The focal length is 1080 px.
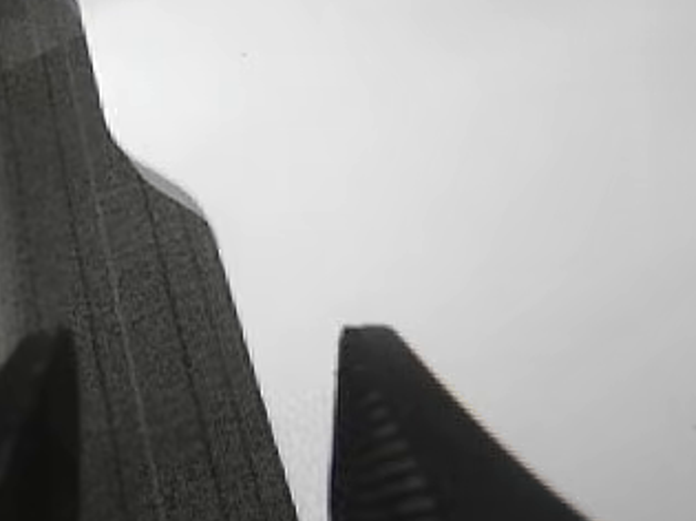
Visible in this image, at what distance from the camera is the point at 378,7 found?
1.082 feet

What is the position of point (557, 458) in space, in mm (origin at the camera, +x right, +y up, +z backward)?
(44, -42, -248)

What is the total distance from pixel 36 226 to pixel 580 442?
32.90 inches

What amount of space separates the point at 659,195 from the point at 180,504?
2.071 feet

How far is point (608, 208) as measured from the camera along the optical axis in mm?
277

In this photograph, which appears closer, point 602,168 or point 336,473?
point 336,473

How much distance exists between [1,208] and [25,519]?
0.992 m

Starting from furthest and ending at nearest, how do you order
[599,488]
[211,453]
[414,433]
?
[211,453] → [599,488] → [414,433]

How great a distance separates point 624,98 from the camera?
293mm

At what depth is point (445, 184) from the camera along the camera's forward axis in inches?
11.46

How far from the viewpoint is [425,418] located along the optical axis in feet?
0.323

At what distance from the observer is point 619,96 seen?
0.294 m

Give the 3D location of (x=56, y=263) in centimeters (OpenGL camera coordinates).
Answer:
(-26.6, -0.4, -98.1)

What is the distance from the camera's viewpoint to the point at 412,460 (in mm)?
92

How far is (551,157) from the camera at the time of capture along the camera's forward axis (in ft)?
0.946

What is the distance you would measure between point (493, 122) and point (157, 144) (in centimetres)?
9.9

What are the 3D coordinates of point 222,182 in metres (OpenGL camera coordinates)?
(-0.036, 0.022, -0.308)

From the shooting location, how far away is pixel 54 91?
3.595 feet

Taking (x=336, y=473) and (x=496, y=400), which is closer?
(x=336, y=473)

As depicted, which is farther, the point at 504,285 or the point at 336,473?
the point at 504,285

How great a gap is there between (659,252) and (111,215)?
30.81 inches

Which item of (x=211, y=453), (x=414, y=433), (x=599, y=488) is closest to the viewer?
(x=414, y=433)
